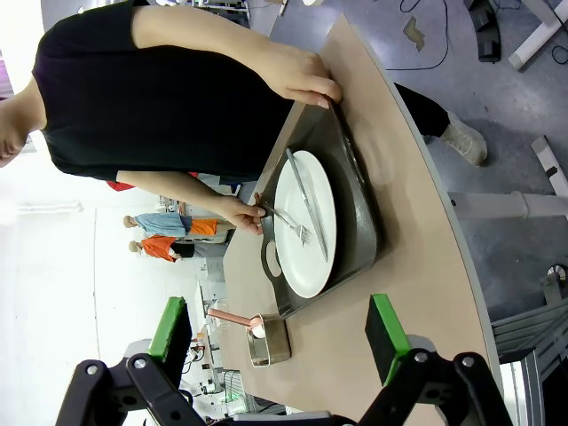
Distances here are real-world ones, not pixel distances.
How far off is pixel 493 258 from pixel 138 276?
14.040 ft

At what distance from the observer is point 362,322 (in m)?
0.43

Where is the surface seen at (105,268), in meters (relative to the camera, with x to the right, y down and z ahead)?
(-2.495, 0.683, 3.967)

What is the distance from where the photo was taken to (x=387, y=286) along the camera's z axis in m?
0.38

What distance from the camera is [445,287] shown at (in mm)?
293

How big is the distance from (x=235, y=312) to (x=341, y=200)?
2.945 ft

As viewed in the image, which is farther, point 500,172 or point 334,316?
point 500,172

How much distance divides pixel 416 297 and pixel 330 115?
0.29m

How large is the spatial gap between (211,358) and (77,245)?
2447 mm

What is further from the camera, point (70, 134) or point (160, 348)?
point (70, 134)

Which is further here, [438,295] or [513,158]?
[513,158]

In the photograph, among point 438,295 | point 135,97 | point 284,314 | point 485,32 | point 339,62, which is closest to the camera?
point 438,295

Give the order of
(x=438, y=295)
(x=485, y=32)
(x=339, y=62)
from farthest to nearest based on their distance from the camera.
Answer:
(x=485, y=32)
(x=339, y=62)
(x=438, y=295)

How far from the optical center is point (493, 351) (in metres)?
0.24

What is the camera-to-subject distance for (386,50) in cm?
156.1

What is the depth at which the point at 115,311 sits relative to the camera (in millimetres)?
3823

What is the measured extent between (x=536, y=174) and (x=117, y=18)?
1.27 metres

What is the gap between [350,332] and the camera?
464 mm

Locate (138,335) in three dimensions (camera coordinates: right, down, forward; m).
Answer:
(-1.989, 1.568, 3.866)

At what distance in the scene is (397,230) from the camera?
0.36m

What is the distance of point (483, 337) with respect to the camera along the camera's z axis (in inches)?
9.62

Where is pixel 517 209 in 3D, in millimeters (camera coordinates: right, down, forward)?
(597, -24, 675)

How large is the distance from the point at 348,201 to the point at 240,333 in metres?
0.87
